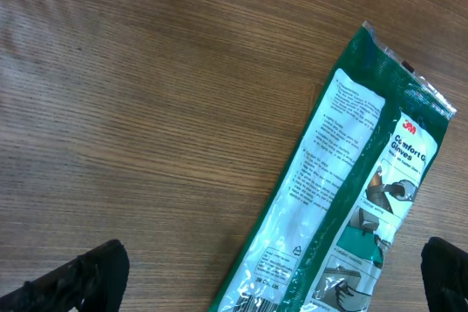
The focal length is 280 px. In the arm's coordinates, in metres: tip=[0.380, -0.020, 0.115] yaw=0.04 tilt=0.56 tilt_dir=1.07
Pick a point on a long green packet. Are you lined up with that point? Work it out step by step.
Long green packet: pixel (307, 268)
Where the gripper would land: (223, 201)
Offset right in the image: about 0.065 m
Offset up in the image: about -0.055 m
Image right, in the arm's axes = (cos(yaw), sin(yaw)) = (cos(0.04), sin(0.04)) = (0.999, 0.040)
Image up, in the arm's axes = (-sin(yaw), cos(yaw)) = (-0.040, 0.999)
Move = offset right * image right + offset up * image up = 0.065 * (0.999, 0.040) + (-0.055) * (-0.040, 0.999) = (0.067, -0.052) m
New position = tip + move = (0.380, -0.020) + (0.067, -0.052) = (0.447, -0.072) m
Distance to move = sqrt(0.067^2 + (-0.052)^2) = 0.085 m
Lined up (within 0.02 m)? 0.085 >= 0.02, so no
